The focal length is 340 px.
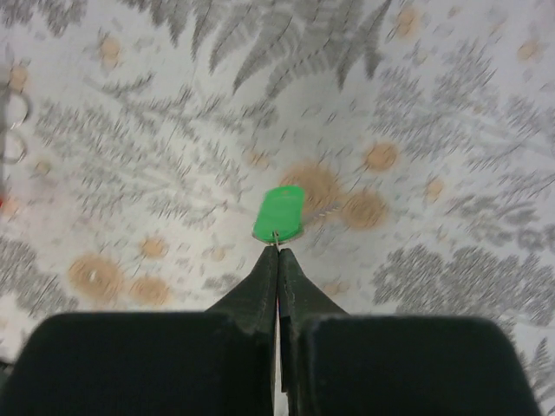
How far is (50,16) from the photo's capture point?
0.196 metres

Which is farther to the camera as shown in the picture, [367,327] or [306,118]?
[306,118]

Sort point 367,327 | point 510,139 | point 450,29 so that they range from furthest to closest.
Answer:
point 510,139
point 450,29
point 367,327

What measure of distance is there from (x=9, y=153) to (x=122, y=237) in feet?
0.295

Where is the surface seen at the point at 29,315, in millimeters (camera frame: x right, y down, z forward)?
(-199, 83, 267)

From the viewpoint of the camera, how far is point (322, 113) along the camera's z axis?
8.51 inches

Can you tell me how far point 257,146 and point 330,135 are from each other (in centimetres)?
4.8

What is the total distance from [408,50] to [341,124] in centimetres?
5.8

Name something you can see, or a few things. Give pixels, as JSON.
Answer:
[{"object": "green key", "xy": [279, 214]}]

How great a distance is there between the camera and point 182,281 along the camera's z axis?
257mm

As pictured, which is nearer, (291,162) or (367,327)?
(367,327)

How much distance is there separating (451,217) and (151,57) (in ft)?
0.741

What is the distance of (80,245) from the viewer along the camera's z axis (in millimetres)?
246

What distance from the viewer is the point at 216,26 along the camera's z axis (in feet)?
0.652

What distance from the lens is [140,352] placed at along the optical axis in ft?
0.105

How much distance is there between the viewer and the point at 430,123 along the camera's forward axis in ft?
0.717

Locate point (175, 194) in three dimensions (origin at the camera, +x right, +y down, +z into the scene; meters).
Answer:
(-0.072, -0.012, 0.234)

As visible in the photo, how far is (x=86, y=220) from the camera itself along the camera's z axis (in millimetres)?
240
